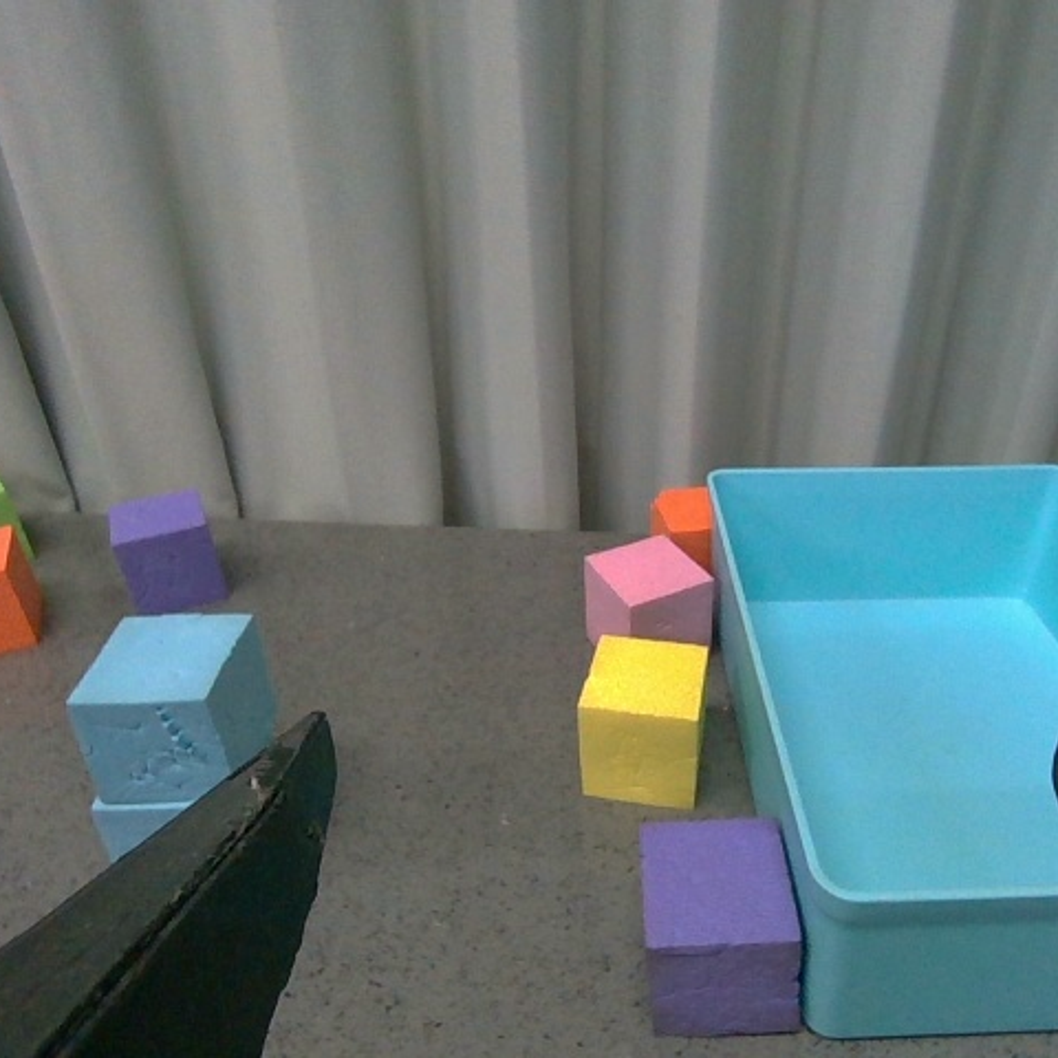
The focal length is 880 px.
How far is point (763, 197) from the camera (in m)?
0.621
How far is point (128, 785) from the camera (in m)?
0.381
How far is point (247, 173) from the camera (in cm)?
58.6
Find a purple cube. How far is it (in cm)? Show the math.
Pixel: (719, 918)
Opposite edges: (643, 931), (798, 924)
Span in the image = √((798 − 643)² + (931 − 924)²) = 155 px
Actual span ≈ 5.8 cm
Depth = focal length × actual span ÷ span in the image = 880 × 5.8 ÷ 155 = 32.9 cm
